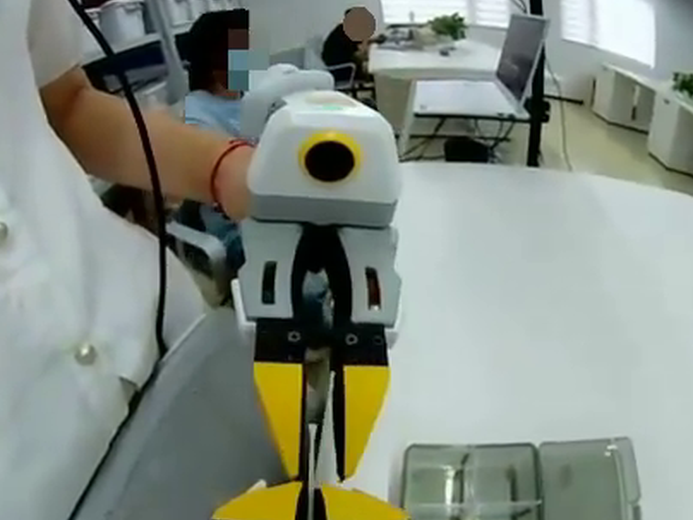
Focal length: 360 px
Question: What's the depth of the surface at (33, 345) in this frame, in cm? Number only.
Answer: 12.1

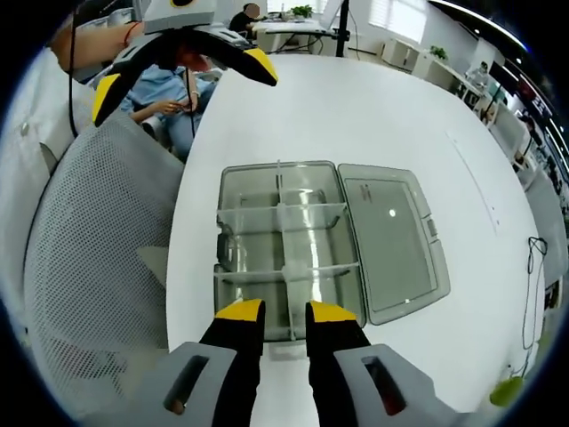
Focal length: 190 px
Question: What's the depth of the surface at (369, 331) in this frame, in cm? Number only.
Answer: 15.2

